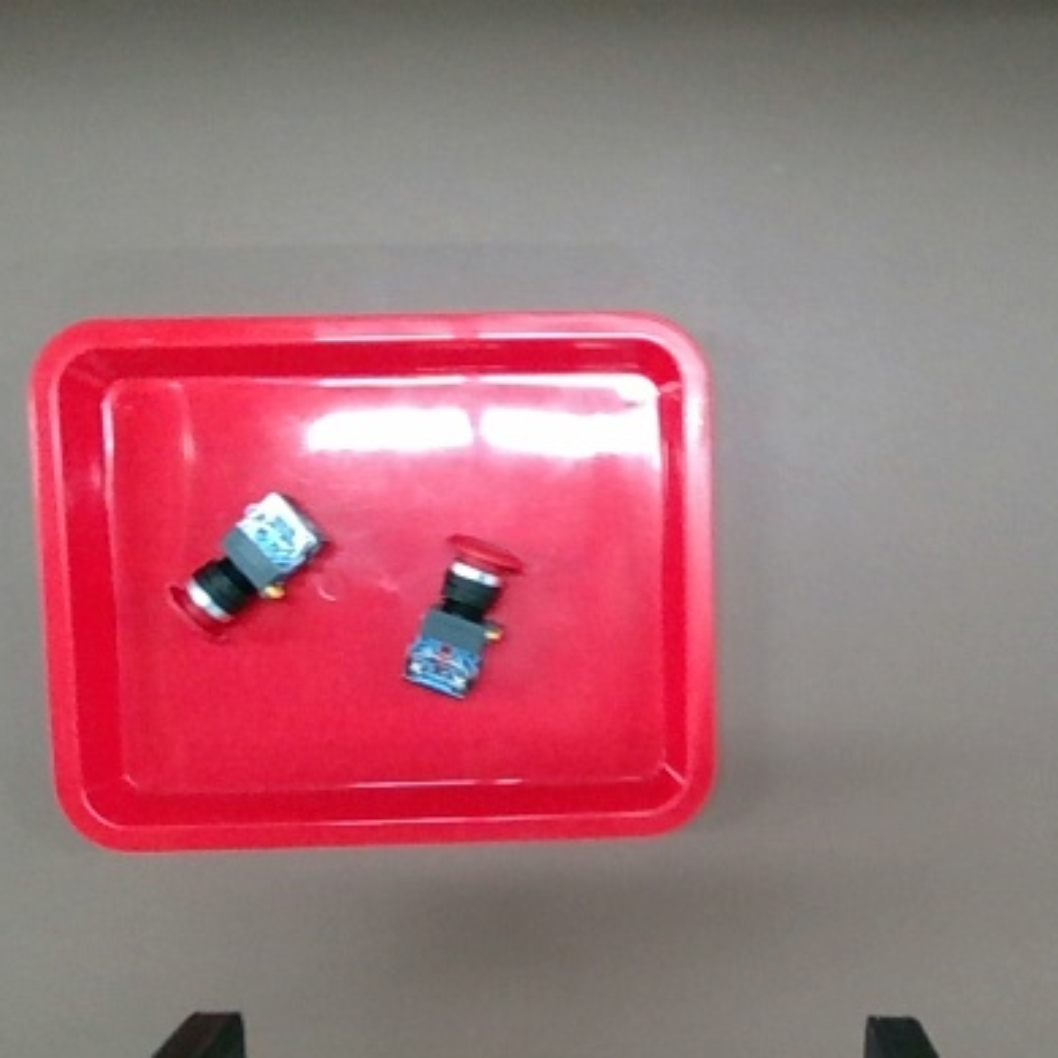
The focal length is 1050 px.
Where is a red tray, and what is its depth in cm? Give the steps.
Location: (542, 434)
Edges: (44, 586), (710, 574)
Apparent size = √((710 − 44)² + (586 − 574)²) = 666 px
True size ≈ 33.2 cm
Distance = focal length × true size ÷ apparent size = 1050 × 33.2 ÷ 666 = 52.3 cm
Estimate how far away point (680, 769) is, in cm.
54.9
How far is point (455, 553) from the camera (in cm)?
53.0
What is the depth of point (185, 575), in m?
0.546
